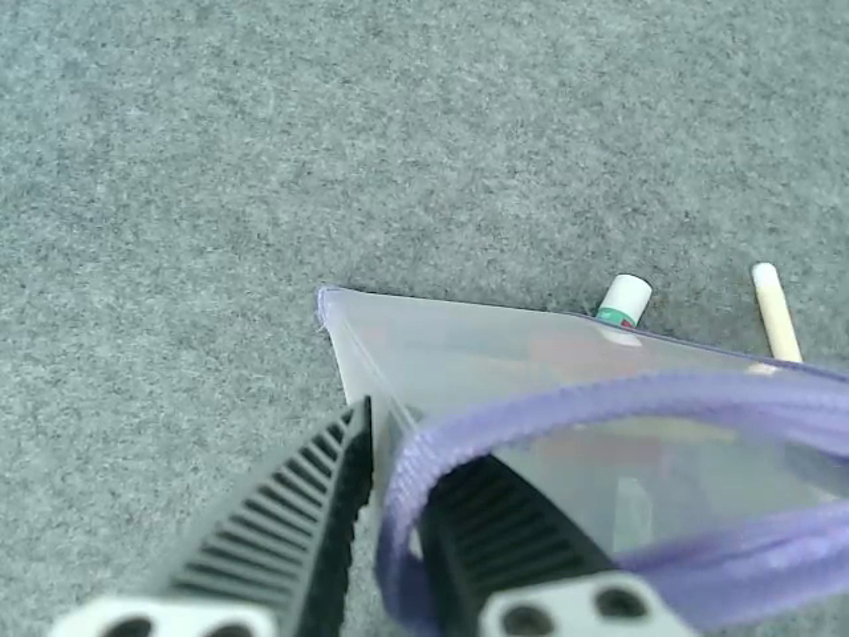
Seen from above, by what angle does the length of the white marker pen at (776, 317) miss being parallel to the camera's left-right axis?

81°

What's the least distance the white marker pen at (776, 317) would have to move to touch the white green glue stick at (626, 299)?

68 millimetres

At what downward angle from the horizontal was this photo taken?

76°

